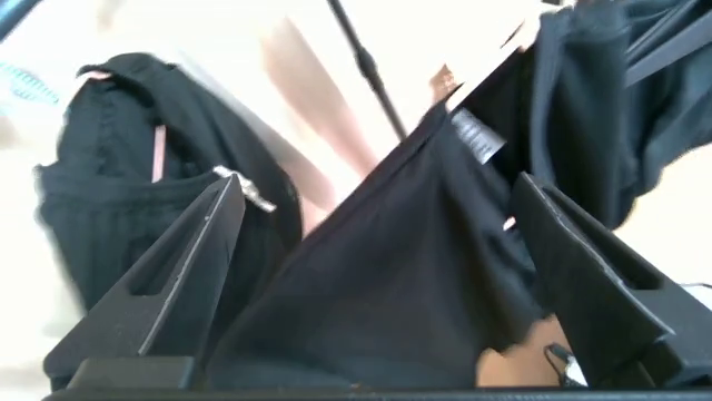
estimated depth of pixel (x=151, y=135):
483 millimeters
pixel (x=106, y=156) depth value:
416 millimeters
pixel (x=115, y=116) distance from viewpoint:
440 millimeters
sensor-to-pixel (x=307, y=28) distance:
744 millimeters
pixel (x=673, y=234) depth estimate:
1009 millimeters
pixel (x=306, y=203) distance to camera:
1029 millimeters
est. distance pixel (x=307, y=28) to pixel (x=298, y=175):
343 millimeters
